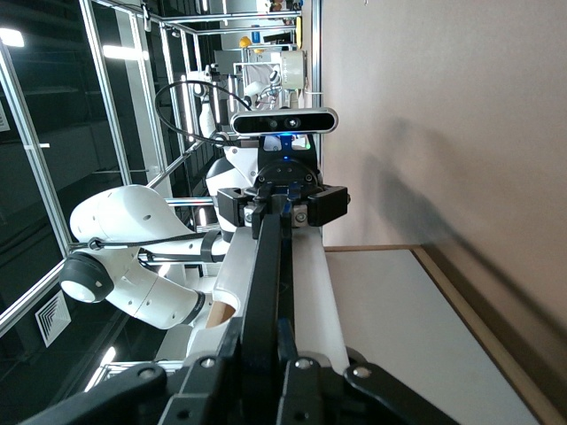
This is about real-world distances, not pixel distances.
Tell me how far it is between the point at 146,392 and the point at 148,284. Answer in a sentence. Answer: The point at 146,392 and the point at 148,284 sit about 656 millimeters from each other.
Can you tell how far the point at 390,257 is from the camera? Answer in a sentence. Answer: The range from the camera to the point at 390,257 is 341 millimeters.
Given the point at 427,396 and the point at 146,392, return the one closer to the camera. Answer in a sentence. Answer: Of the point at 427,396 and the point at 146,392, the camera is closer to the point at 146,392.
